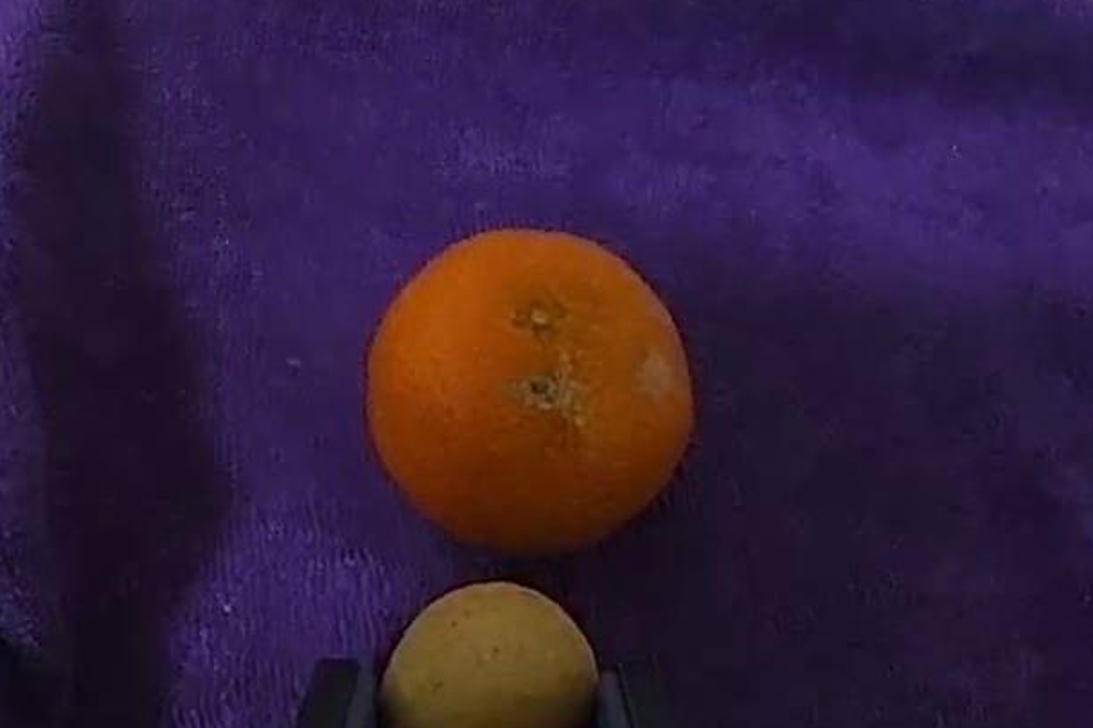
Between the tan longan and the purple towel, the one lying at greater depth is the purple towel.
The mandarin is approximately 4.0 cm in width.
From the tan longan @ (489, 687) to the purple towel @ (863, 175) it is 13.5 cm.
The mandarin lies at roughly 12.8 cm from the camera.
